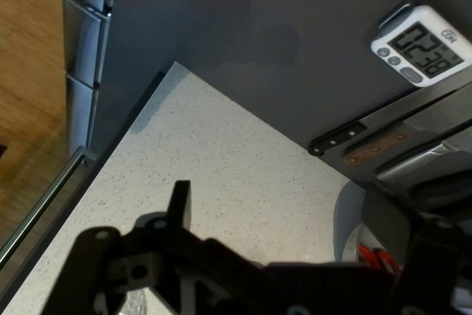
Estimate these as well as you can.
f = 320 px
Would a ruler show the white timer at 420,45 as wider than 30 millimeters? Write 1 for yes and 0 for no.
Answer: 1
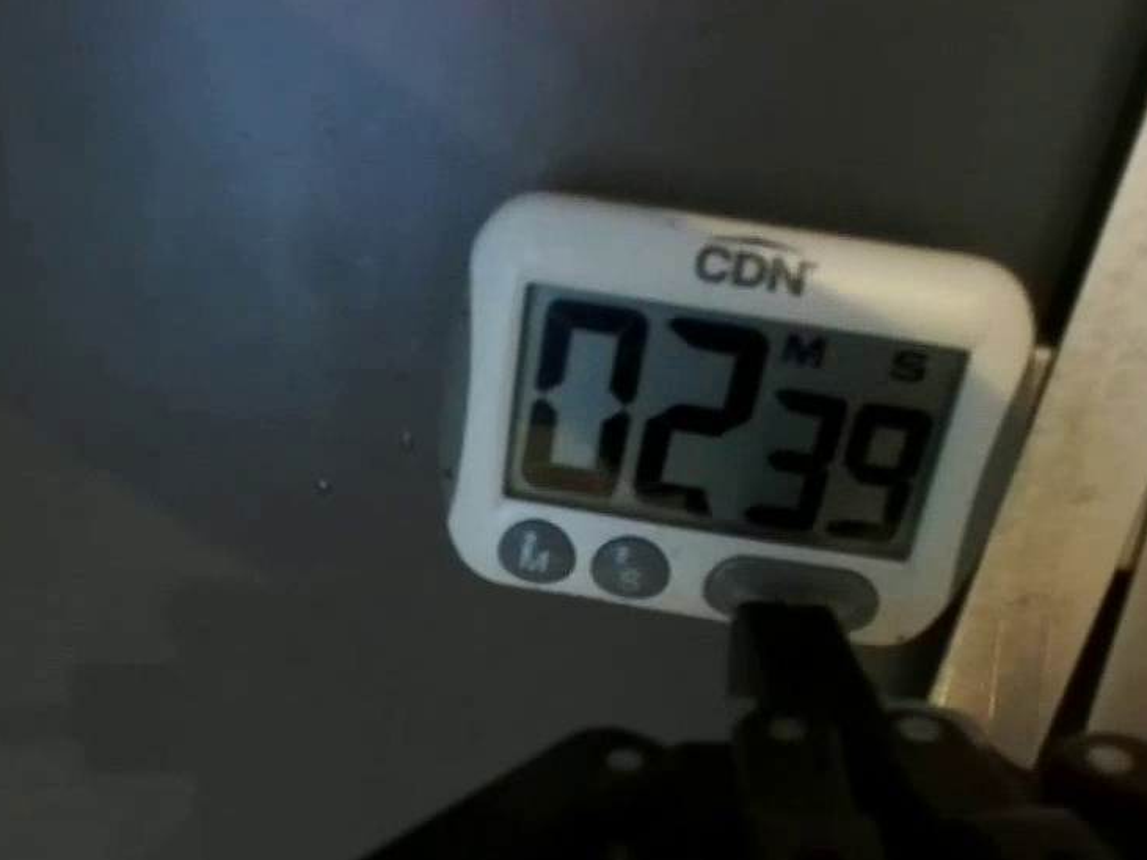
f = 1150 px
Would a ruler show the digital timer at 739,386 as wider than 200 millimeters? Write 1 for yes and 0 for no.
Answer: 0
